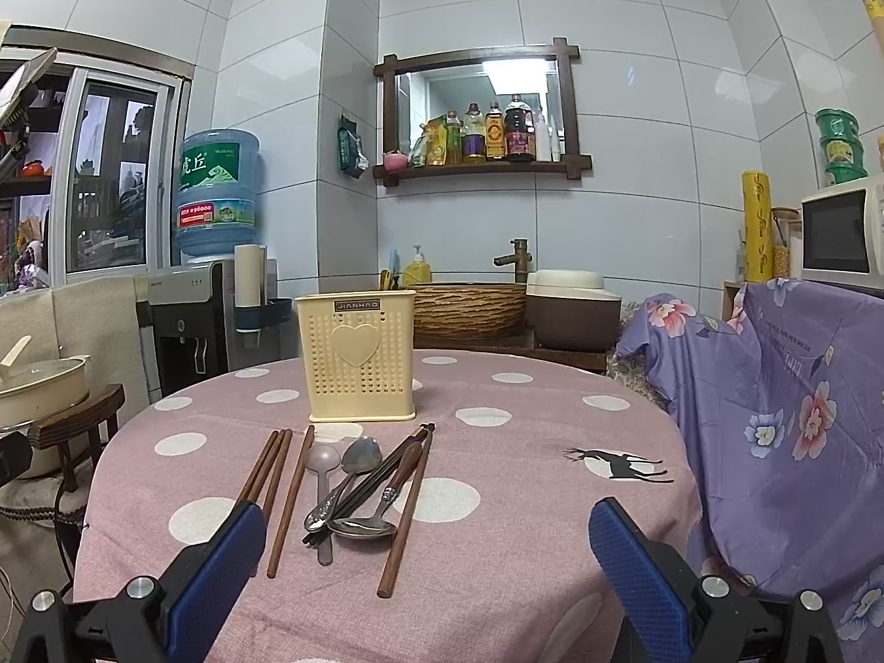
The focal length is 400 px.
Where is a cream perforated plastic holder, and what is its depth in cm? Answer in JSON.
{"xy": [358, 338], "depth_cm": 46.2}
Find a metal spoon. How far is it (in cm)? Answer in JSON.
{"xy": [354, 527], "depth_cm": 26.0}
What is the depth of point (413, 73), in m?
1.216
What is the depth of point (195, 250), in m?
0.988
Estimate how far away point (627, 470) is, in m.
0.345
